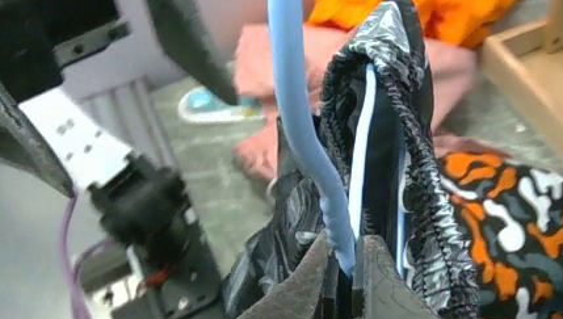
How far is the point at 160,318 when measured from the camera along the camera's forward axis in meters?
0.652

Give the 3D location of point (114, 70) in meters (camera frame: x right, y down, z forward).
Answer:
(-0.235, -0.128, 0.877)

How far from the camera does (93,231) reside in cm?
74.9

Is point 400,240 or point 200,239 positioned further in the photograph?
point 200,239

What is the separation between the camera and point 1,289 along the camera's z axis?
0.718m

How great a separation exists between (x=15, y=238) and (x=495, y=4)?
71.6 centimetres

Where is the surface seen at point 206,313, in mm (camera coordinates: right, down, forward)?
(-80, 171, 651)

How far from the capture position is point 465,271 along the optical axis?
0.627 ft

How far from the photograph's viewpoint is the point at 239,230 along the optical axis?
0.717 meters

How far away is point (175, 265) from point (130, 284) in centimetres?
6.0

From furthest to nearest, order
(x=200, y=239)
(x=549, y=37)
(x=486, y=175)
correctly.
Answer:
1. (x=549, y=37)
2. (x=200, y=239)
3. (x=486, y=175)

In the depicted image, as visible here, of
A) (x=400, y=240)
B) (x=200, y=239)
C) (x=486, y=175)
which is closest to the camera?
(x=400, y=240)

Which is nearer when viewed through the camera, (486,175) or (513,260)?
(513,260)

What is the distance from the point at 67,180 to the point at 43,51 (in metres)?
0.076

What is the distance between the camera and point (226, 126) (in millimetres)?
824

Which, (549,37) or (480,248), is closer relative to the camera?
(480,248)

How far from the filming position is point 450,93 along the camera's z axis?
2.292 feet

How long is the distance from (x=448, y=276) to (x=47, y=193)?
2.297ft

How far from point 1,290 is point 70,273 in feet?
0.263

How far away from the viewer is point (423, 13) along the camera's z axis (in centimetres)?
76.9

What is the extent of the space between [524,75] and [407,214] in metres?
0.601

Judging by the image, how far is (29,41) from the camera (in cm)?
28.6

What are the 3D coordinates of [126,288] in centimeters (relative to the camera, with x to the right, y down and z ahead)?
(-17.6, 15.0, 69.6)
